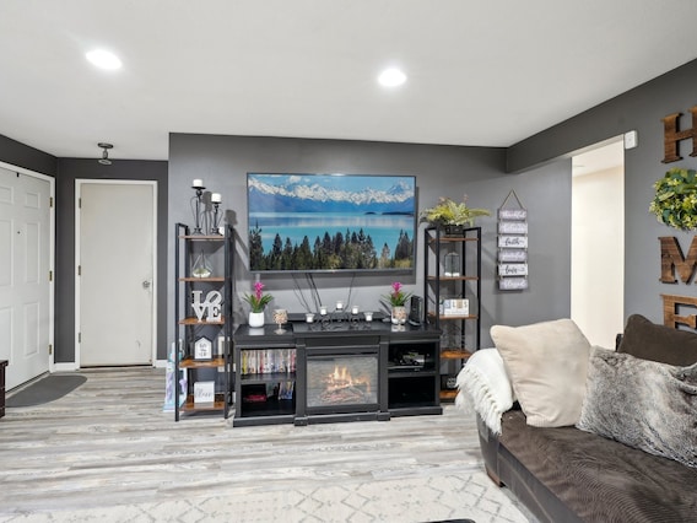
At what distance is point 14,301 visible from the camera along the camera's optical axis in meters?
3.51

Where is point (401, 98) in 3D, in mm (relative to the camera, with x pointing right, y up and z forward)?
(361, 1111, 2629)

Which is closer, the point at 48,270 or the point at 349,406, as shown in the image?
the point at 349,406

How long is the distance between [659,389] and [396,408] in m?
1.83

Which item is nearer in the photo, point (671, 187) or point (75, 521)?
point (75, 521)

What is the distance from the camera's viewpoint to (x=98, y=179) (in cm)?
417

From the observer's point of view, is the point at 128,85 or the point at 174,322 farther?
the point at 174,322

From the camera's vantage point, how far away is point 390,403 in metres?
3.22

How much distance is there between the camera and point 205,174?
3328 millimetres

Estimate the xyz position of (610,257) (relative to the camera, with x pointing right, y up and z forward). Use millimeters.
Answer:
(3083, 52, 4659)

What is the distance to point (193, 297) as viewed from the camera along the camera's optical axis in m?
3.21

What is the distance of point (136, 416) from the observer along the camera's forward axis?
3016 millimetres

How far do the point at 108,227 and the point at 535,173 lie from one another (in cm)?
462

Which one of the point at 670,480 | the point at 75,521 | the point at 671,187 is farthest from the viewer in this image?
the point at 671,187

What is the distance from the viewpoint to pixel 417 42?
192 cm

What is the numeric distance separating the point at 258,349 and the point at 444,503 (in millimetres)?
1658

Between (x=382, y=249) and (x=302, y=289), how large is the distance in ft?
2.68

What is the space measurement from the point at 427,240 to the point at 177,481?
269cm

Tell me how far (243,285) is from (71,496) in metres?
1.84

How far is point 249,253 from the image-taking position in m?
3.31

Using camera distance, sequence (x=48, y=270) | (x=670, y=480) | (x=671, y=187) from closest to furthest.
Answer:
1. (x=670, y=480)
2. (x=671, y=187)
3. (x=48, y=270)

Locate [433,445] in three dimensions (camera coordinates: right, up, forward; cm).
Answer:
(59, -127, 267)

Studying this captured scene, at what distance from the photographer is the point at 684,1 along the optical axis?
167 cm
